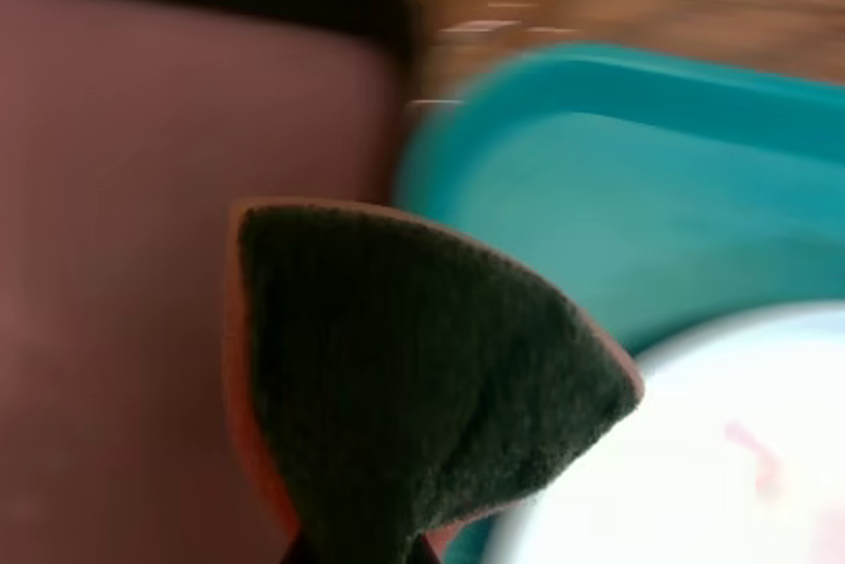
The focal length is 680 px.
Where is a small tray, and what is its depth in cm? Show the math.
Position in the image: (704, 191)
Edge pixels: (700, 321), (743, 72)
Apparent size = √((743 − 700)² + (321 − 72)²) = 253 px
Real size ≈ 7.0 cm
Distance = focal length × real size ÷ apparent size = 680 × 7.0 ÷ 253 = 18.8 cm
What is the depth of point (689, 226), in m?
0.197
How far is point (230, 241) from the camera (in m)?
0.203
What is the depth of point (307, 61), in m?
0.201
